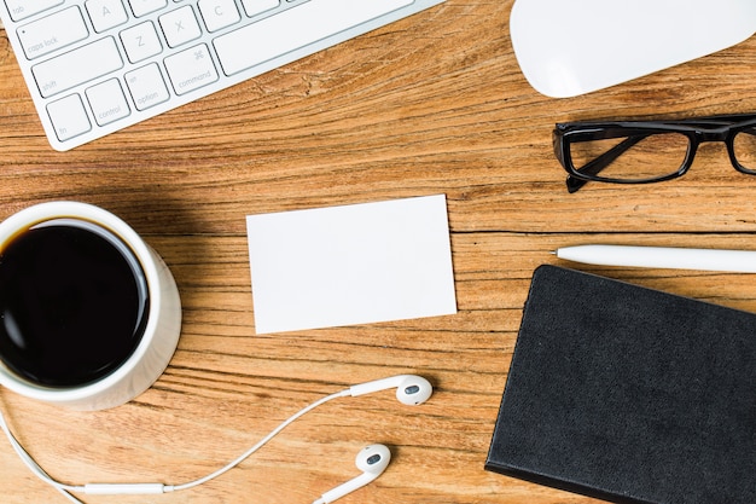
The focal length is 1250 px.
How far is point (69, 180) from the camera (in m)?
0.57
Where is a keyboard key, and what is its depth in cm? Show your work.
Position in the image: (77, 67)
Opposite edges: (36, 82), (117, 51)
Span in the image = √((117 - 36)² + (82 - 51)²) = 87 px
Actual span ≈ 3.8 cm
Distance from the camera = focal length · actual span / span in the image = 1250 · 3.8 / 87 = 54.6 cm
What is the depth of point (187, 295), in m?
0.57
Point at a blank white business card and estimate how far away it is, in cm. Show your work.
Position in the image: (350, 265)
Opposite edges: (251, 274), (449, 253)
Span in the image = √((449 - 251)² + (274 - 253)²) = 199 px
Actual span ≈ 9.1 cm
Distance from the camera = focal length · actual span / span in the image = 1250 · 9.1 / 199 = 57.2 cm
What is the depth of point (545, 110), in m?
0.57
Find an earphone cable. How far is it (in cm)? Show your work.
Position in the image: (257, 445)
Opposite edges: (166, 491), (347, 389)
Span in the image = √((347 - 166)² + (491 - 389)²) = 208 px
Actual span ≈ 9.4 cm
Distance from the camera = focal length · actual span / span in the image = 1250 · 9.4 / 208 = 56.5 cm
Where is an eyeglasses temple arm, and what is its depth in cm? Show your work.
Position in the image: (603, 162)
Opposite edges: (568, 186), (646, 134)
Span in the image = √((646 - 568)² + (186 - 134)²) = 94 px
Actual span ≈ 4.3 cm
Distance from the camera = focal length · actual span / span in the image = 1250 · 4.3 / 94 = 57.2 cm
